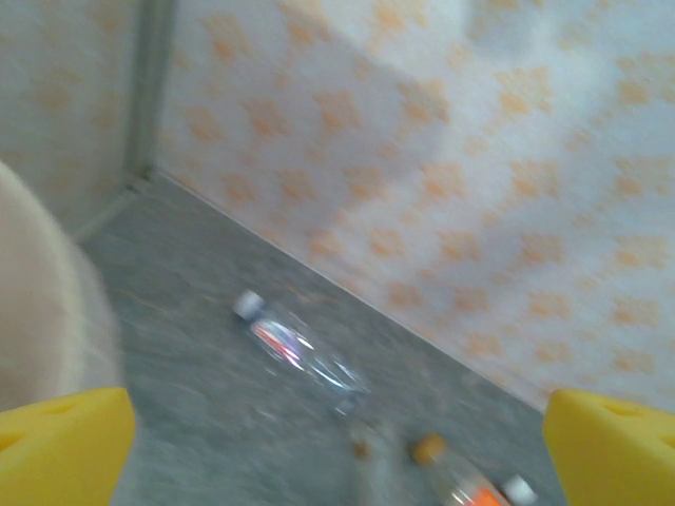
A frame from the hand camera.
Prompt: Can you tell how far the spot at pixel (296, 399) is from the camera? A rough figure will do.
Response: 49 centimeters

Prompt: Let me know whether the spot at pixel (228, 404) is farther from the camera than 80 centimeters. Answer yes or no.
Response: No

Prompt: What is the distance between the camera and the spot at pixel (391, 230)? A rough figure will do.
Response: 54 centimeters

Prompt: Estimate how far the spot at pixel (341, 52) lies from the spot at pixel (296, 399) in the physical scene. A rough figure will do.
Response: 39 centimeters

